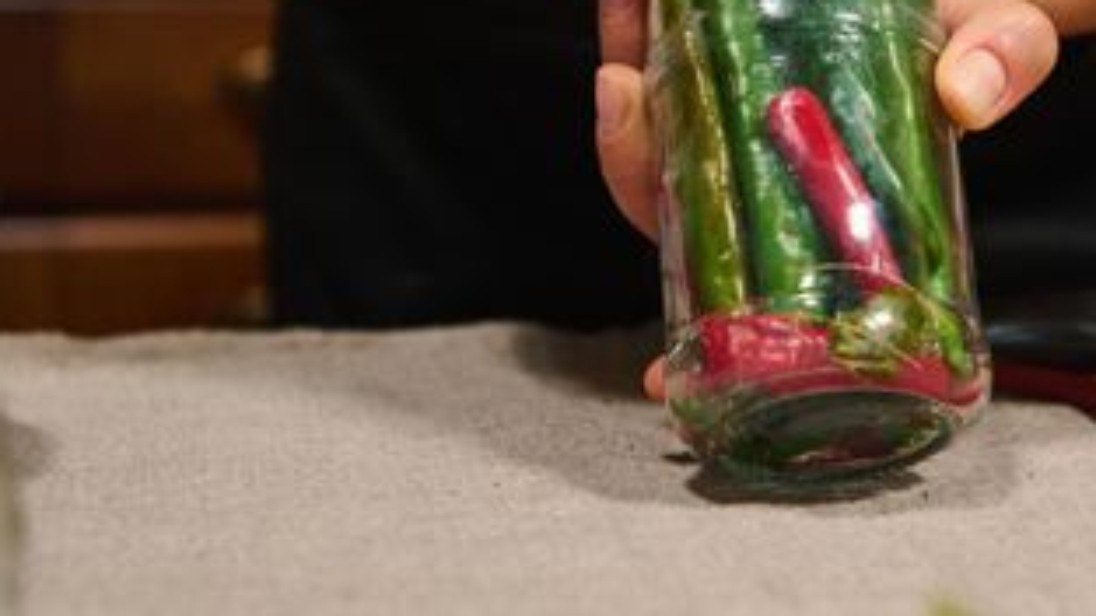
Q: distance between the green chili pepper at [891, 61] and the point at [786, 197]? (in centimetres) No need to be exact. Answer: 5 centimeters
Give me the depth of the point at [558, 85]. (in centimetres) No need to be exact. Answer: 126 centimeters
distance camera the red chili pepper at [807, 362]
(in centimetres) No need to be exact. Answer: 91 centimeters
